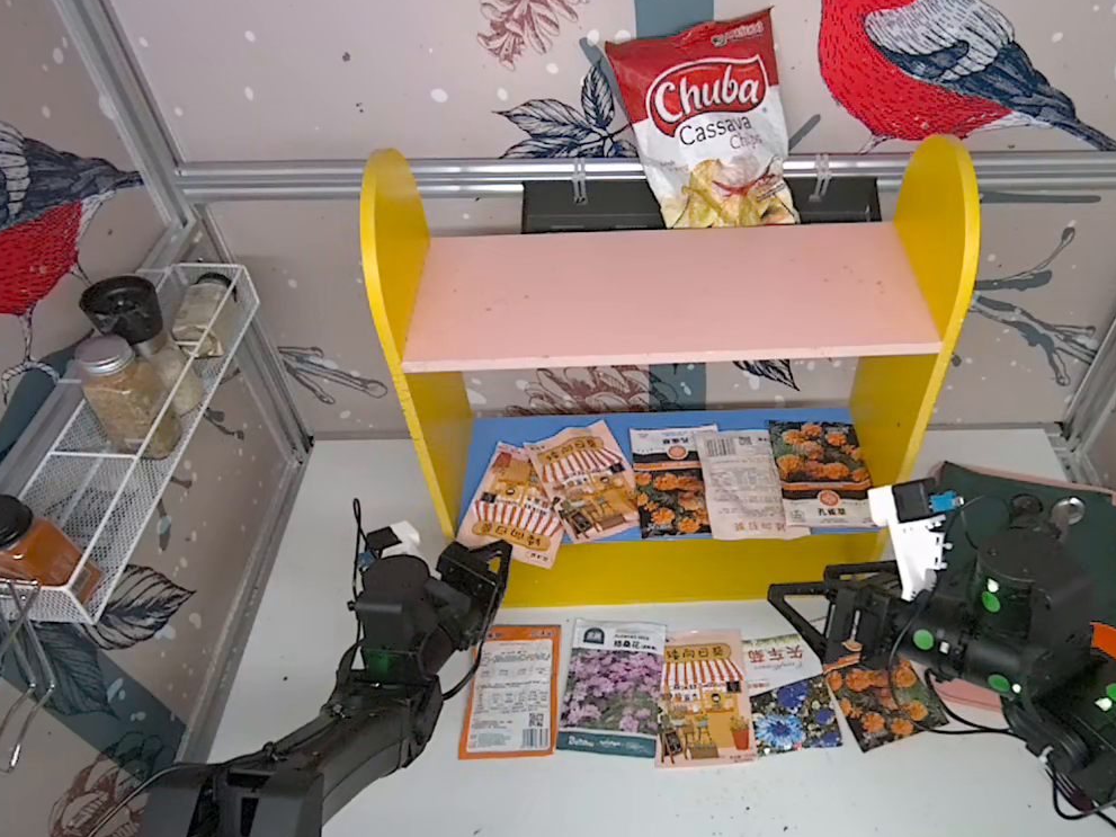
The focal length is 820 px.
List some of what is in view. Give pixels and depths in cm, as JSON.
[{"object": "silver lid spice jar", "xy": [124, 399], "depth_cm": 72.5}, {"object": "white wire spice rack", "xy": [105, 454], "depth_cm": 78.5}]
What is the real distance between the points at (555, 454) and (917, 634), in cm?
52.0
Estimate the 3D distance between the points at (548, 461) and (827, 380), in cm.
47.0
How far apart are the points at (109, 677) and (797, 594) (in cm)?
72.7
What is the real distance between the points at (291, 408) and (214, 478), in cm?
19.0
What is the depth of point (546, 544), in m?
0.916
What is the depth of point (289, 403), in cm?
122.9
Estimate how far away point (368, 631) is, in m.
0.690
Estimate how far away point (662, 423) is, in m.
1.041
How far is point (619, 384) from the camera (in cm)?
123.4
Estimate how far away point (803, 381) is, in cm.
122.7
